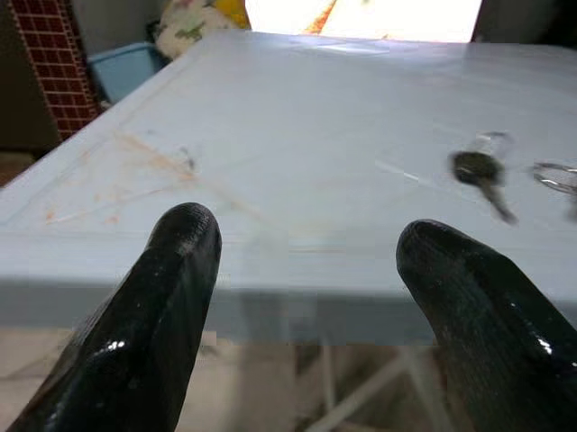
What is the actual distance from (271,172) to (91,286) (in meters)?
0.149

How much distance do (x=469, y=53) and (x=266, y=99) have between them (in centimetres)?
67.7

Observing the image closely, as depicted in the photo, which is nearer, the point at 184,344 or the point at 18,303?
the point at 184,344

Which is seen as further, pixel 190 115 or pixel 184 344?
pixel 190 115

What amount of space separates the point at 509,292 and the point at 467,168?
258 millimetres

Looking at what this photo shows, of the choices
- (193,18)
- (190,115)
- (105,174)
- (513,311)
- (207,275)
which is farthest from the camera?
(193,18)

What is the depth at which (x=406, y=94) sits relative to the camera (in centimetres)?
46.0

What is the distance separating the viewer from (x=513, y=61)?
83.1 cm

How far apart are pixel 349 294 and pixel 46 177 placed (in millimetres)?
244

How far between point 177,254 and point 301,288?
0.129 m

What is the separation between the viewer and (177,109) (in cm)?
40.1

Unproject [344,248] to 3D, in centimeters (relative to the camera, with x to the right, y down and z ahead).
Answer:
(3.1, 2.0, 21.9)

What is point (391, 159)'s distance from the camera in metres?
0.310

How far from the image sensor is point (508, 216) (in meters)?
0.247

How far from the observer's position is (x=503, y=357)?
0.063 m

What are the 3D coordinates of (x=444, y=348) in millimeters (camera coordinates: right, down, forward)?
(34, 30, 81)

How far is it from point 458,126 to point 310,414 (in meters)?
0.740

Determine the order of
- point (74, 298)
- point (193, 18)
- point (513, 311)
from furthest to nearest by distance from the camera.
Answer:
point (193, 18)
point (74, 298)
point (513, 311)

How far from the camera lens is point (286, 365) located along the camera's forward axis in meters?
0.946

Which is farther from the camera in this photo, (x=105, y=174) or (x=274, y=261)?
(x=105, y=174)

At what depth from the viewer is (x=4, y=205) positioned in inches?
9.70

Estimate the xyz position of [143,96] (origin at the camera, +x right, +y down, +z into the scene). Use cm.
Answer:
(-17.7, -14.2, 43.4)

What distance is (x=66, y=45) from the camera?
1.221m
